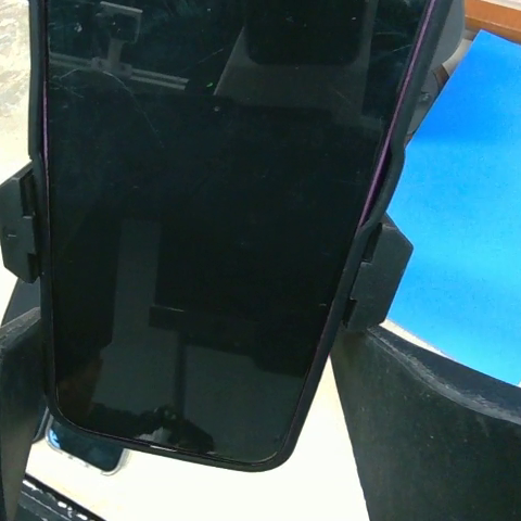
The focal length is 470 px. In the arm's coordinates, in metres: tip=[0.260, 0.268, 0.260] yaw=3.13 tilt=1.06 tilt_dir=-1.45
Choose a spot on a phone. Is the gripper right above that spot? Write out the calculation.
Phone: at (223, 107)
Spot straight below the gripper: (190, 316)
Offset right in the picture: about 0.022 m
Offset up in the picture: about 0.036 m
Picture right, in the arm's axes = (cos(yaw), sin(yaw)) = (cos(3.13), sin(3.13)) = (-1.000, 0.012)
Picture up, in the arm's axes = (-sin(yaw), cos(yaw)) = (-0.012, -1.000)
Move = offset right * picture right + offset up * picture up = 0.022 * (-1.000, 0.012) + 0.036 * (-0.012, -1.000) = (-0.022, -0.036) m
New position = tip + move = (0.260, 0.268) + (-0.022, -0.036) = (0.238, 0.232) m
Distance to move = sqrt((-0.022)^2 + (-0.036)^2) = 0.042 m
Lined up (within 0.02 m)? 0.042 >= 0.02, so no
